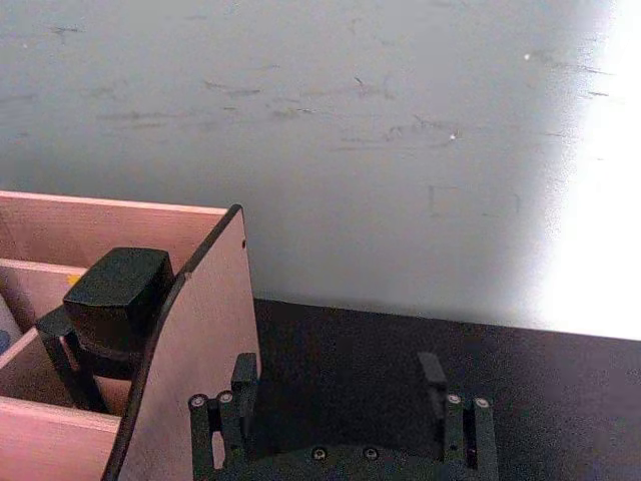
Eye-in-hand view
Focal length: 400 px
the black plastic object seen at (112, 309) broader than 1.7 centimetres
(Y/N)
Y.
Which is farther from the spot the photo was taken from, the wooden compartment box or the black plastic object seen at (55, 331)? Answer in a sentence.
The wooden compartment box is the farther one.
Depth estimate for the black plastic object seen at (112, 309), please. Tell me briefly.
Roughly 13.8 centimetres.
